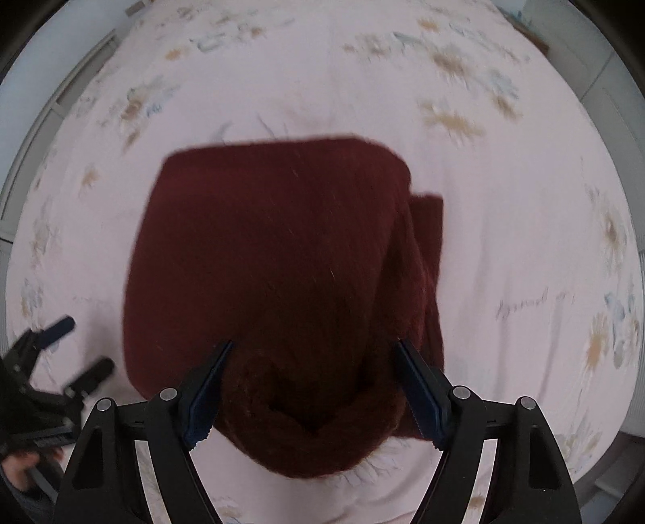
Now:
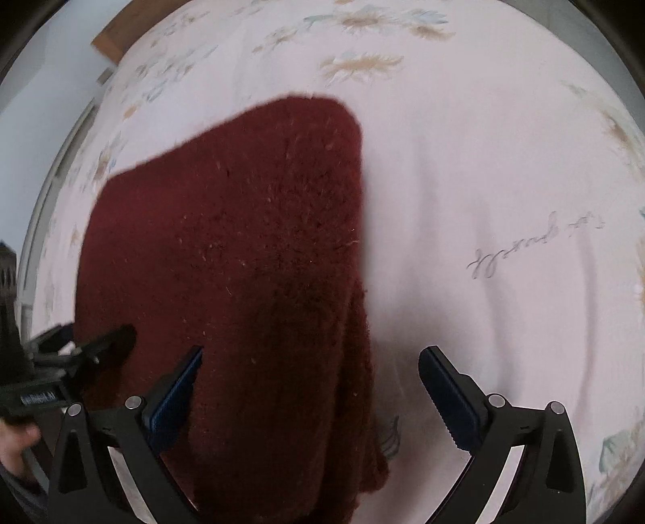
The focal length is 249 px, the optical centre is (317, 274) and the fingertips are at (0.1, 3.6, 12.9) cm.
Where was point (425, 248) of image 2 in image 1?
[476, 295]
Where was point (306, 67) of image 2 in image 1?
[408, 100]
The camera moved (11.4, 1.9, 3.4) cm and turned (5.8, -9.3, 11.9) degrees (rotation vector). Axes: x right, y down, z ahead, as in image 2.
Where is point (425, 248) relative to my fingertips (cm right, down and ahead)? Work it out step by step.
Match in image 1: (476, 295)
Lens distortion: too large to triangulate
Depth ≈ 12.9 cm
Right of the camera ≈ 6.0 cm
Down from the camera ≈ -1.5 cm
Offset = (right, down, depth) − fingertips = (6.0, -1.5, 12.9) − (0.1, 3.6, 12.9) = (5.9, -5.1, 0.0) cm
Is that point where the fingertips would close? no
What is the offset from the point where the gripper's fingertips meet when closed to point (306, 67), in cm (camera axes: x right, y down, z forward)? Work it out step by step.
Match in image 1: (408, 100)
Lens distortion: too large to triangulate
Depth ≈ 19.8 cm
Right of the camera ≈ -1.2 cm
Down from the camera ≈ -22.3 cm
Offset = (right, down, depth) − fingertips = (-1.2, -22.3, 19.8) − (0.1, 3.6, 12.9) = (-1.3, -25.9, 6.9) cm
Is that point where the fingertips would close? no
